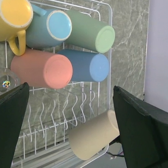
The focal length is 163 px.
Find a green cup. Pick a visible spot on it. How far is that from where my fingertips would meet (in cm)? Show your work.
Where the fingertips would meet: pixel (70, 88), depth ≈ 14.9 cm
Green cup: pixel (92, 35), depth ≈ 32.9 cm
Forward = object depth − fingertip depth = 32.9 − 14.9 = 18.0 cm
Right of the fingertips ≈ 3.7 cm
Down from the fingertips ≈ -8.7 cm
Total distance = √(forward² + right² + down²) = √(18.0² + 3.7² + (-8.7)²) = 20.3 cm
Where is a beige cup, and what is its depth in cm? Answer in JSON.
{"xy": [94, 139], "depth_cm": 36.6}
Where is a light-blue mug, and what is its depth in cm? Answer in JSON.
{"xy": [51, 28], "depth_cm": 29.5}
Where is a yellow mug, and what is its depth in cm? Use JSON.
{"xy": [3, 15], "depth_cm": 24.2}
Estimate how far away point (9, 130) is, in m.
0.108
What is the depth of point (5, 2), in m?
0.243
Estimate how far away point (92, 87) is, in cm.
56.5
